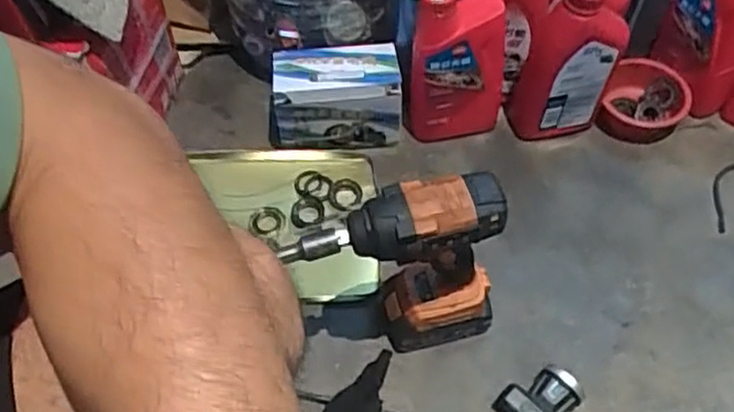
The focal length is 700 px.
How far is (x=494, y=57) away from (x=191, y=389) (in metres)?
0.691

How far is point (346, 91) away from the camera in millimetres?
858

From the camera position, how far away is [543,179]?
897mm

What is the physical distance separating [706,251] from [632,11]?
0.330m

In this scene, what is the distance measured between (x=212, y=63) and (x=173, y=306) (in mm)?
853

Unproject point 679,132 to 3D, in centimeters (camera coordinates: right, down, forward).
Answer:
(42.4, -10.0, 94.5)

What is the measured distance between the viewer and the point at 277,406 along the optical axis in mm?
247

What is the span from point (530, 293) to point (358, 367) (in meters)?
0.217

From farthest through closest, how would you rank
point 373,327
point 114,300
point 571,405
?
point 373,327
point 571,405
point 114,300

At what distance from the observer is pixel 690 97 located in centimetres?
92.9

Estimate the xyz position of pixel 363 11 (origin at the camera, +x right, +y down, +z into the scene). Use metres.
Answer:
(-0.005, -0.254, 0.903)

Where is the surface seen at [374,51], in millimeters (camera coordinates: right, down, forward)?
(10, -201, 903)

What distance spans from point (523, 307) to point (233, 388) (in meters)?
0.607

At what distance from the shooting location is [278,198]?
35.52 inches

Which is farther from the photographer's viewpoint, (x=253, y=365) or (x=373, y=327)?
(x=373, y=327)

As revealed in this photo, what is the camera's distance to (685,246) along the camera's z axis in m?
0.858

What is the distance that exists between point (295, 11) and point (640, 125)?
19.04 inches

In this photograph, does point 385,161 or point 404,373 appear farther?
point 385,161

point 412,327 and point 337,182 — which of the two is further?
point 337,182

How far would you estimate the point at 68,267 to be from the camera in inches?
9.93

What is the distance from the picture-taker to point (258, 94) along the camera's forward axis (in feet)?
3.112

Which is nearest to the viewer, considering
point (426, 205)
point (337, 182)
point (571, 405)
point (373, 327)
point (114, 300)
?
point (114, 300)

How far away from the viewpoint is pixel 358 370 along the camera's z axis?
0.764 m
